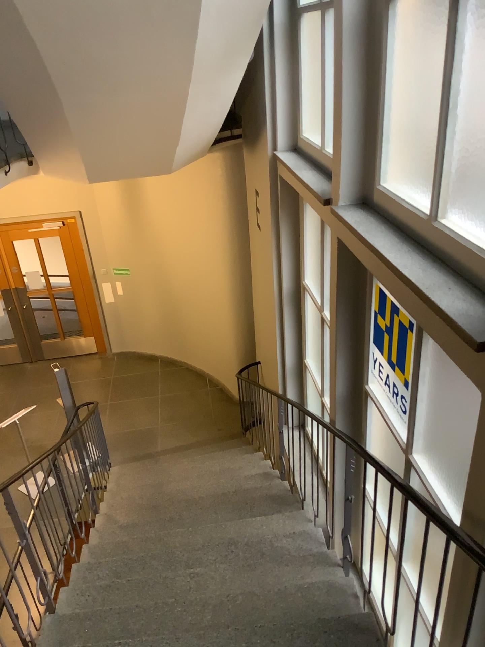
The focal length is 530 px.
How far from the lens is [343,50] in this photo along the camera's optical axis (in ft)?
8.44

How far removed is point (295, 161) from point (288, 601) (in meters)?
3.06

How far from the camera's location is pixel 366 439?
3.38m

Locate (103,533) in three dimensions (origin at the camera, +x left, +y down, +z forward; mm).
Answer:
(1004, 1579, 3893)

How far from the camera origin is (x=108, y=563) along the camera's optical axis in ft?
11.0

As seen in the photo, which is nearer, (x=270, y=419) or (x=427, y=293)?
(x=427, y=293)

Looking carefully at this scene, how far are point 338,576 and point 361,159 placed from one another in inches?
87.4

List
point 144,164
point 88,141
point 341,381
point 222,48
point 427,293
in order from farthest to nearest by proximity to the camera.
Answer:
point 144,164, point 88,141, point 341,381, point 222,48, point 427,293

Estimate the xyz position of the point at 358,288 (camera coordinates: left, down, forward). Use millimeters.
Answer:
(-693, -167, 3158)

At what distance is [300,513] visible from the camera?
393cm

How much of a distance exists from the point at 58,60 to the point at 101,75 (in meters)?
0.26

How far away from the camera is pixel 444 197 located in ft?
6.98

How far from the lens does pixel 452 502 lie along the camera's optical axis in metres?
2.30

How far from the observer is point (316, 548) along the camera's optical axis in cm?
331

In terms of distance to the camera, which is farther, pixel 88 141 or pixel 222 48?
pixel 88 141

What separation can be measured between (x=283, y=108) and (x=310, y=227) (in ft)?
3.35

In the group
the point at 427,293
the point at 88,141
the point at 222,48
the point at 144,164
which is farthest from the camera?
the point at 144,164

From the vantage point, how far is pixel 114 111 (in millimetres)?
3346

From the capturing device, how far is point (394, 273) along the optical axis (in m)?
2.11

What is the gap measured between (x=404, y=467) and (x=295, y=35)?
3127mm

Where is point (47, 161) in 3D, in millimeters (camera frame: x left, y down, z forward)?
(1599, -1278, 4418)

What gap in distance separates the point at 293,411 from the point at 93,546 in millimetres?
1764

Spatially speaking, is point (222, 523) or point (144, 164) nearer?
point (222, 523)
